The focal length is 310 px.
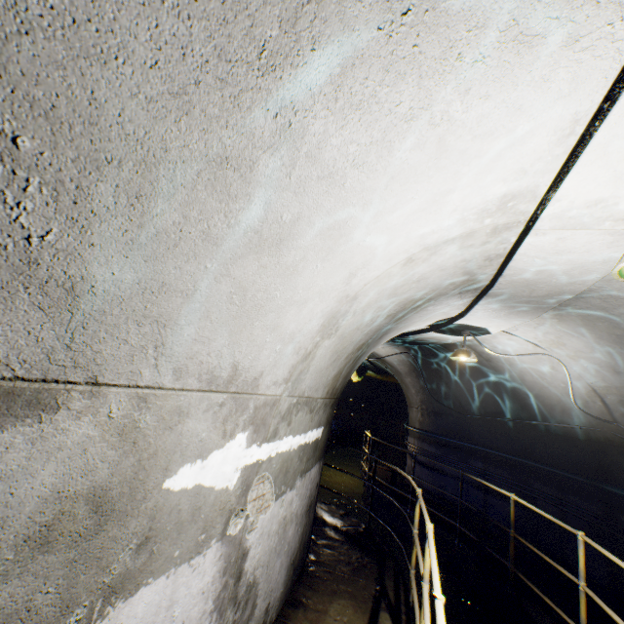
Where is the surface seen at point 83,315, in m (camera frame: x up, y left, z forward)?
(-0.01, 0.70, 0.95)

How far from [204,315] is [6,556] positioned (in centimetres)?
96

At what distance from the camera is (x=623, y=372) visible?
4156mm

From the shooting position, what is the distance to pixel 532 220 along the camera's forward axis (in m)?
2.32

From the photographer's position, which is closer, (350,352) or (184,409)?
(184,409)

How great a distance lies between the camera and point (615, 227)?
215 cm

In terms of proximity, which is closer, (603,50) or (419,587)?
(603,50)

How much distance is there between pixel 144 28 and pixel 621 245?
124 inches

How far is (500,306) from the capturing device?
4.04 m

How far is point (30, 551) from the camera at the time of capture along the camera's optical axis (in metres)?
1.00

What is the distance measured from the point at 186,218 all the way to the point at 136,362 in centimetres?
58

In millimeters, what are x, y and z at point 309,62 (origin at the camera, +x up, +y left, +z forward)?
(769, 8, 963)

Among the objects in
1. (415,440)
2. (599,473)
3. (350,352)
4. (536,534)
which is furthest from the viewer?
(415,440)

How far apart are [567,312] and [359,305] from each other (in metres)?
3.03

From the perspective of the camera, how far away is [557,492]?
5.64 meters

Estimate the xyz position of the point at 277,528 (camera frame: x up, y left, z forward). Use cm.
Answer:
(-211, 34, 304)

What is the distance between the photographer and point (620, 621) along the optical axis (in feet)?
9.50

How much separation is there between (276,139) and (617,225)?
2.43 m

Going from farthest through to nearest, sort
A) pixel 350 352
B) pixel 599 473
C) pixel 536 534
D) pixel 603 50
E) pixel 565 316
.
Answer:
pixel 536 534
pixel 599 473
pixel 565 316
pixel 350 352
pixel 603 50

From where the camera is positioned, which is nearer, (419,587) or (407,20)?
(407,20)

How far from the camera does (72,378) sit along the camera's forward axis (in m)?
1.00

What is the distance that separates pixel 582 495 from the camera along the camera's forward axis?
204 inches

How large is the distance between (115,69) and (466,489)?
30.7 feet
